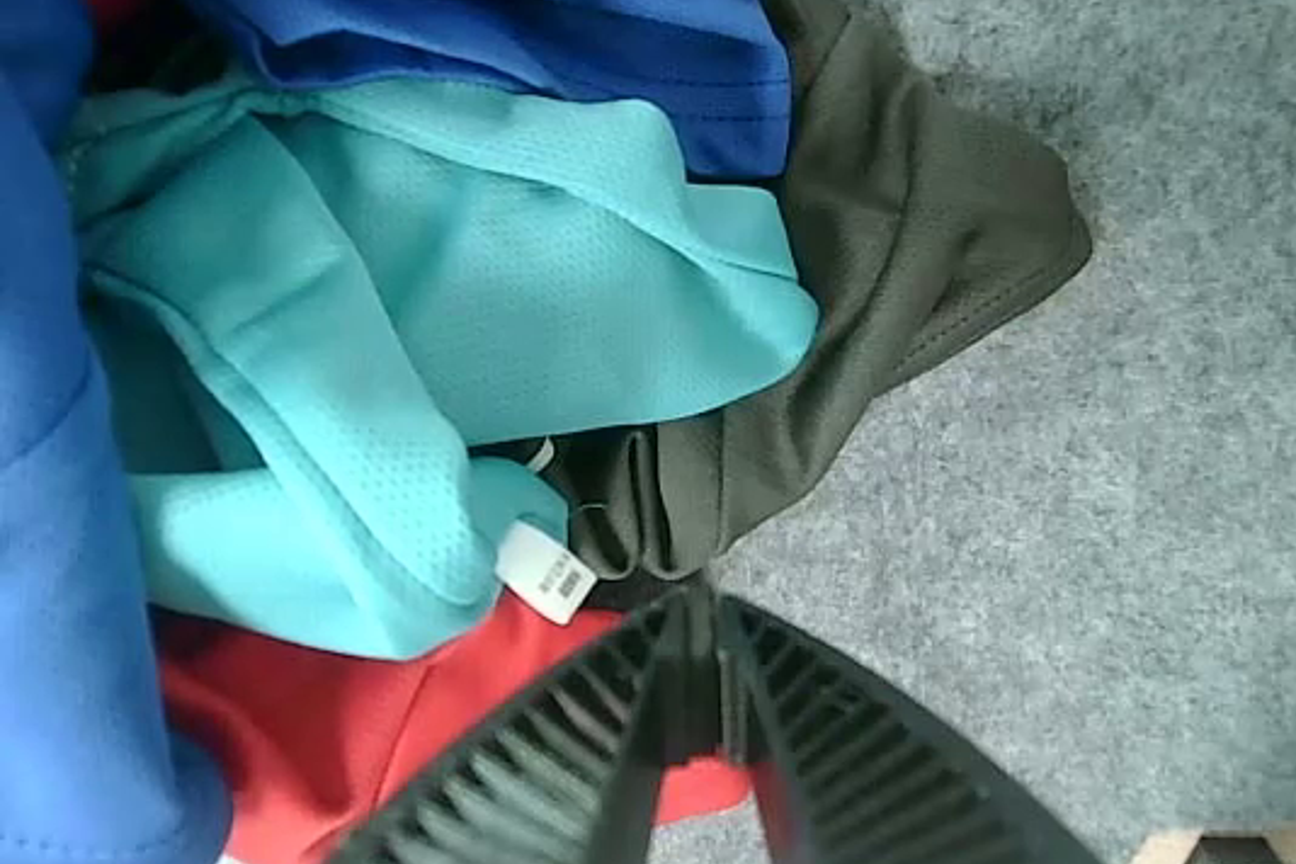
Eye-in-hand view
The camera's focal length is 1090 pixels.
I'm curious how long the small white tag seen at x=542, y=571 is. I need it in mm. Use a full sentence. The maximum extent of the small white tag seen at x=542, y=571 is roughly 14 mm.
